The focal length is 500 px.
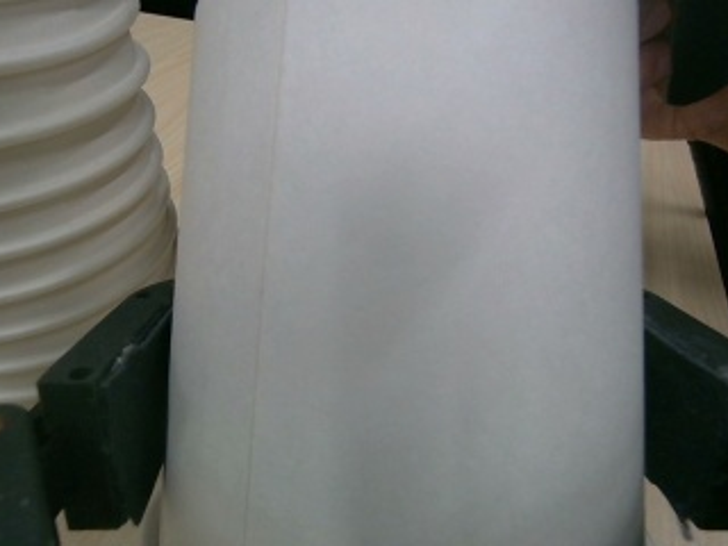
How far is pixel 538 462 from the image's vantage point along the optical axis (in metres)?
0.054

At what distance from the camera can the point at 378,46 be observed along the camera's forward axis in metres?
0.051

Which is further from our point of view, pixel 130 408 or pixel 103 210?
pixel 103 210

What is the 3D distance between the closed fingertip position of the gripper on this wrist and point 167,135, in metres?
0.277

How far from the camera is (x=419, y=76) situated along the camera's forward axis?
0.165ft

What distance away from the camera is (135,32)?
1.624 ft

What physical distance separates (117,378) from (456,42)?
5.5cm

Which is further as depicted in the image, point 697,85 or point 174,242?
point 174,242

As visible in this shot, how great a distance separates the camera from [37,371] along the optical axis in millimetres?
127

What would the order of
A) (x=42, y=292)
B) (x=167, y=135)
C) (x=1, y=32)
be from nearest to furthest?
(x=1, y=32), (x=42, y=292), (x=167, y=135)

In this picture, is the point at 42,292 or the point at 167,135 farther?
the point at 167,135

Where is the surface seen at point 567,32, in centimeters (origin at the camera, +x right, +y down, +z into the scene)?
(2.2, -2.6, 5.5)

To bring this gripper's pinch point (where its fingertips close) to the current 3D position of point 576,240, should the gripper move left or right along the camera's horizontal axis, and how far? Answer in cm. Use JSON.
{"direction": "right", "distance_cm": 2.0}

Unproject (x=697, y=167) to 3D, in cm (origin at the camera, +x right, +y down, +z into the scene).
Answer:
(24.2, -7.7, 37.0)

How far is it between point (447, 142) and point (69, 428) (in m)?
0.056

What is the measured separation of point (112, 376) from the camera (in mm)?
59

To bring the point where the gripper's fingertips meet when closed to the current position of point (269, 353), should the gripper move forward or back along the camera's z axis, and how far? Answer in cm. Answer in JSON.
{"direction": "back", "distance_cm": 5.9}

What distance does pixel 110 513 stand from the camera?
0.064 metres

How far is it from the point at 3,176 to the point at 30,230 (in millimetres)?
14

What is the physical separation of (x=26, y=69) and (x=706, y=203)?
0.382 metres

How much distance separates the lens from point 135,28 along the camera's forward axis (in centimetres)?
50.8

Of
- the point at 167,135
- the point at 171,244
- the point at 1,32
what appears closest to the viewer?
the point at 1,32

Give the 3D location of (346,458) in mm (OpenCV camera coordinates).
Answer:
(-2, 20, 53)

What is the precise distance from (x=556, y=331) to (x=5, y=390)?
5.60 inches

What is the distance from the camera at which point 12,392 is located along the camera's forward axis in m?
0.129

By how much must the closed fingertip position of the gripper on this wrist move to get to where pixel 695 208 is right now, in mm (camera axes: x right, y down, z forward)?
(210, -49, 215)
